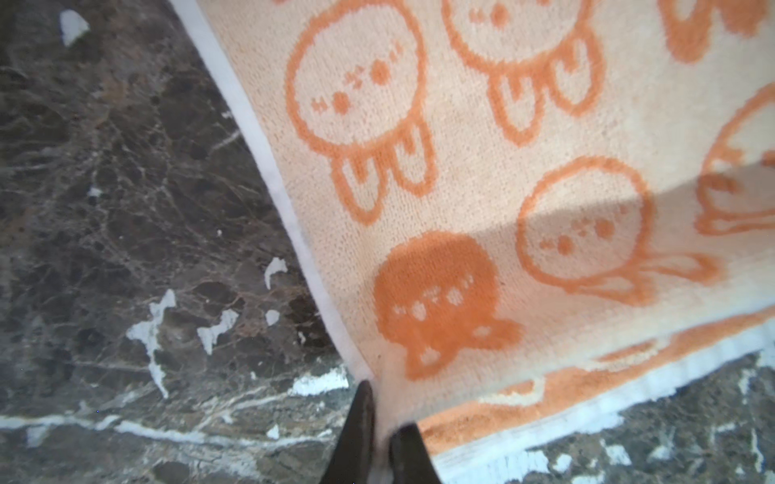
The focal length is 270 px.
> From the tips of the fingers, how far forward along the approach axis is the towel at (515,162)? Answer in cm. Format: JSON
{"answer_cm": 3.3}
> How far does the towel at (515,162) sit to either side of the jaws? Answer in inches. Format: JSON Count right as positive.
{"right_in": 1.9}
